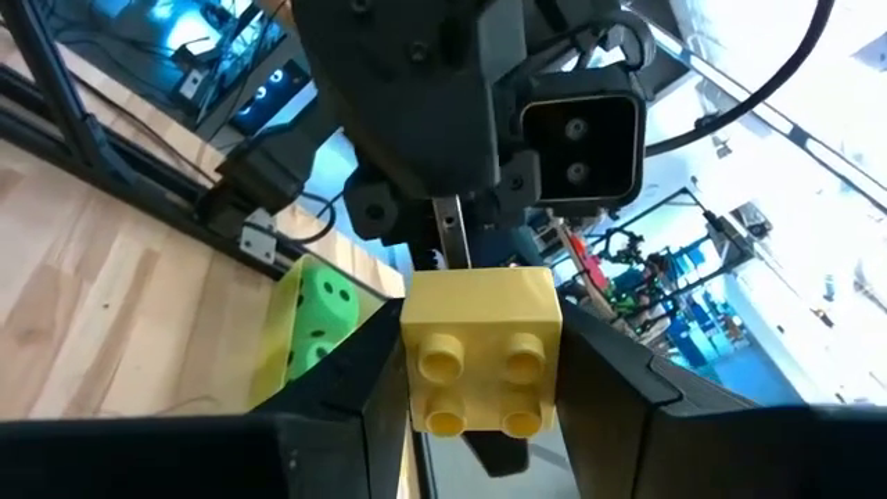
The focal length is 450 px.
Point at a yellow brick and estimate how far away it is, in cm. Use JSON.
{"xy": [481, 312], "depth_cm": 8.7}
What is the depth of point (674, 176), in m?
3.347
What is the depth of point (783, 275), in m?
3.765
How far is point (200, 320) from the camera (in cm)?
48.3
